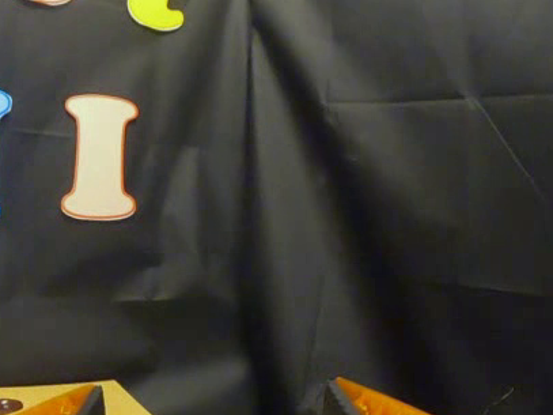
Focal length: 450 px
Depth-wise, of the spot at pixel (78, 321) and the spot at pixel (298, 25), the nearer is the spot at pixel (78, 321).
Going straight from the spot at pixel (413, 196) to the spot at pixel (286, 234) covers 299 millimeters.
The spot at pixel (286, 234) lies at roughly 940 millimeters from the camera.
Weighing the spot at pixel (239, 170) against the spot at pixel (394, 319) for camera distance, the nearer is the spot at pixel (394, 319).
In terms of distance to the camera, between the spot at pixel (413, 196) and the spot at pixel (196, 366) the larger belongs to the spot at pixel (196, 366).
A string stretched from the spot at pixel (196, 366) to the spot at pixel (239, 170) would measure 537 millimeters.
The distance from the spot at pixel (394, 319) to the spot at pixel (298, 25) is 803 millimeters.
